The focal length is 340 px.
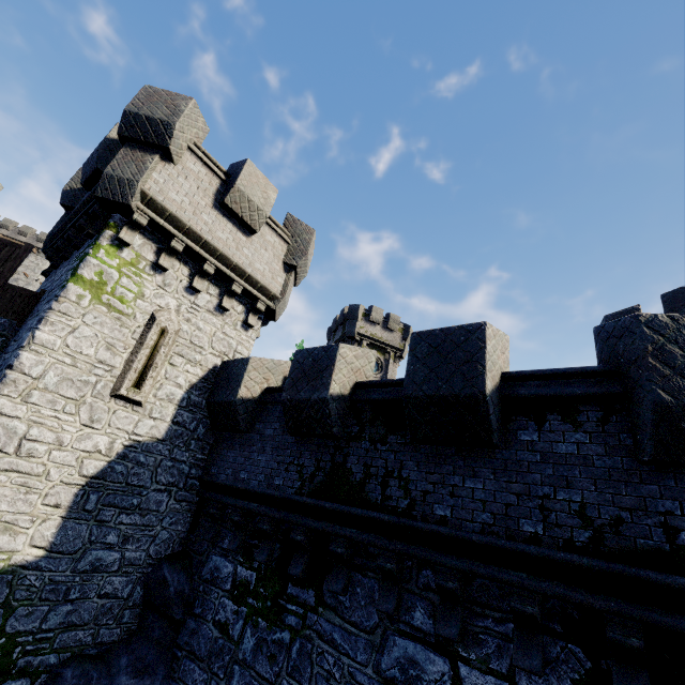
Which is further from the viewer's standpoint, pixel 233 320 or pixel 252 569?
pixel 233 320

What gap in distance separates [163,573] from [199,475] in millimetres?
2170

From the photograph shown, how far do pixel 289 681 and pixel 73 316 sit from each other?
8158 mm

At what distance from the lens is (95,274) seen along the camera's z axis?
7.79m

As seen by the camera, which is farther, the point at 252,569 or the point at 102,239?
the point at 102,239

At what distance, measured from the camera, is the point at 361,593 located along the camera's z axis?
5855 mm

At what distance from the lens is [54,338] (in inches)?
278

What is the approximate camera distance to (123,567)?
7.54 m

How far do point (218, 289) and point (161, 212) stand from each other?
2.50 m

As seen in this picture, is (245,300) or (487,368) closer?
(487,368)

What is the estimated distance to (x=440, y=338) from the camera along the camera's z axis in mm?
5855

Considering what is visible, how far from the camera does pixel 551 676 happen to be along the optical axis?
163 inches

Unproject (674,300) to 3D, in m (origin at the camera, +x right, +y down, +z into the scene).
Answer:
(11.45, -1.46, 11.80)

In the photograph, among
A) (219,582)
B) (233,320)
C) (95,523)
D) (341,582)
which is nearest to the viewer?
(341,582)

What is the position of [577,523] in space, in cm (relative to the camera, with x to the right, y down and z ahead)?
(293, 226, 427)

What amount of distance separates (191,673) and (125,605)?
1992 millimetres

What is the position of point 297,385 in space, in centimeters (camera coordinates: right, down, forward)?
(-99, 94, 744)

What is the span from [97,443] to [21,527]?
1757mm

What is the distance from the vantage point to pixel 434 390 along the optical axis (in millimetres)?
5461

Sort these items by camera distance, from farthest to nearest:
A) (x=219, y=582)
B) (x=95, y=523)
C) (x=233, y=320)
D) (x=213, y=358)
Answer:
(x=233, y=320) → (x=213, y=358) → (x=219, y=582) → (x=95, y=523)

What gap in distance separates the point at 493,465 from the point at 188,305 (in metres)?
8.34

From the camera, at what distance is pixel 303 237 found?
40.8 ft

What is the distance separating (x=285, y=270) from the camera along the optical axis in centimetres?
1193
